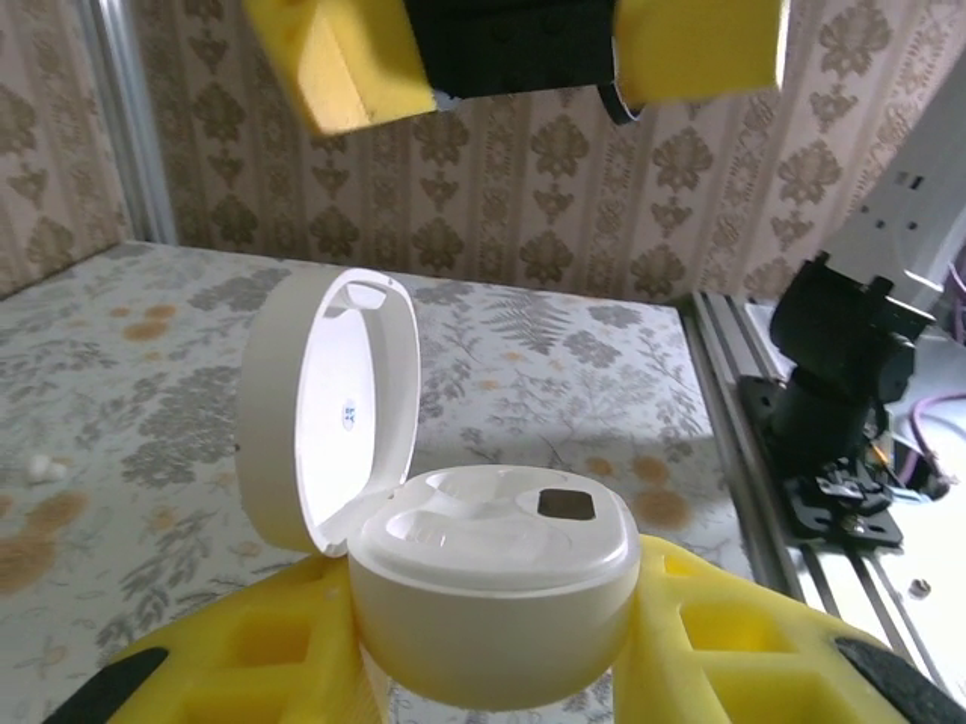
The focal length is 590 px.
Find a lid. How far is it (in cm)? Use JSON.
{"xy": [329, 365], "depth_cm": 9.2}
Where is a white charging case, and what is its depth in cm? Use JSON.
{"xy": [494, 572], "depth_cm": 6.4}
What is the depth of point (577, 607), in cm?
6.4
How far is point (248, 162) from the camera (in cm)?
74.9
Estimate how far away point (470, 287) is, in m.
0.703
